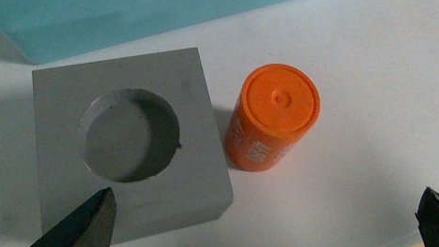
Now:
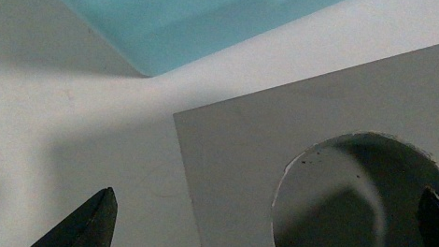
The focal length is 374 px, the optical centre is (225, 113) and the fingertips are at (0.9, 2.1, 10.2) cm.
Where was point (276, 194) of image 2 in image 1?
[83, 115]
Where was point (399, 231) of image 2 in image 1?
[156, 145]
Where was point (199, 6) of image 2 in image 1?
[68, 16]
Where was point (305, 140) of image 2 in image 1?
[105, 89]
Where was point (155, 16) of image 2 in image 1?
[36, 19]
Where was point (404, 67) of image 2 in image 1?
[168, 57]
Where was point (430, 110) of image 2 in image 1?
[175, 80]
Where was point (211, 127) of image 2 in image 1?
[53, 79]
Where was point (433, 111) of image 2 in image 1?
[176, 80]
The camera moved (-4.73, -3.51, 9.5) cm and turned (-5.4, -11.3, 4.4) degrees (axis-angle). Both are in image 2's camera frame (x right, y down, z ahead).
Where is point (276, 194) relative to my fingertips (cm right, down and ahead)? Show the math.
Same point in image 1: (83, 115)
Lens distortion: small
Corrected for the turn = (83, 115) rotated by (5.4, 11.3, -4.4) degrees = (161, 88)
Disparity in x = 161 − 276 = -115 px
Pixels from centre = 161 − 225 = -64 px
Depth = (focal length × move right − pixels from centre × move ahead) ÷ disparity = (374 × (-4.73) − (-64) × 9.5) ÷ (-115) = (-1769.02 − (-608)) ÷ (-115) = -1161.02 ÷ (-115) = 10.1 cm
Right of the camera = (x − centre x) × depth ÷ focal length = (276 − 225) × 10.1 ÷ 374 = 1.4 cm
Down from the camera = (y − centre y) × depth ÷ focal length = (194 − 113) × 10.1 ÷ 374 = 2.2 cm
Offset = (right, down, depth) − fingertips = (1.4, 2.2, 10.1) − (0.9, 2.1, 10.2) = (0.5, 0.1, -0.1) cm
Between the fingers? yes
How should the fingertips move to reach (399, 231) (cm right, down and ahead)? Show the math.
Same point in image 1: (156, 145)
Lens distortion: small
Corrected for the turn = (156, 145) rotated by (5.4, 11.3, -4.4) degrees = (232, 112)
Disparity in x = 232 − 399 = -167 px
Pixels from centre = 232 − 225 = 7 px
Depth = (focal length × move right − pixels from centre × move ahead) ÷ disparity = (374 × (-4.73) − 7 × 9.5) ÷ (-167) = (-1769.02 − 66.5) ÷ (-167) = -1835.52 ÷ (-167) = 11.0 cm
Right of the camera = (x − centre x) × depth ÷ focal length = (399 − 225) × 11.0 ÷ 374 = 5.1 cm
Down from the camera = (y − centre y) × depth ÷ focal length = (231 − 113) × 11.0 ÷ 374 = 3.5 cm
Offset = (right, down, depth) − fingertips = (5.1, 3.5, 11.0) − (0.9, 2.1, 10.2) = (4.2, 1.4, 0.8) cm
Between the fingers? maybe
